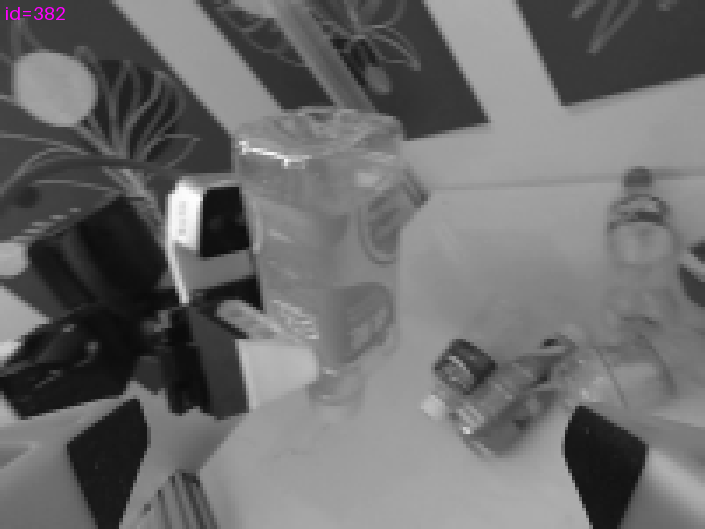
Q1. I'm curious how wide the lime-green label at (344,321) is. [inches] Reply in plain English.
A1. In reality, the lime-green label at (344,321) is 2 inches wide.

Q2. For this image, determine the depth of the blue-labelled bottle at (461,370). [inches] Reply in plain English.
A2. The distance between the lens and the blue-labelled bottle at (461,370) is 18 inches.

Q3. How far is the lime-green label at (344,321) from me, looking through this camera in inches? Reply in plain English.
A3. In this image, the depth of the lime-green label at (344,321) is roughly 7 inches.

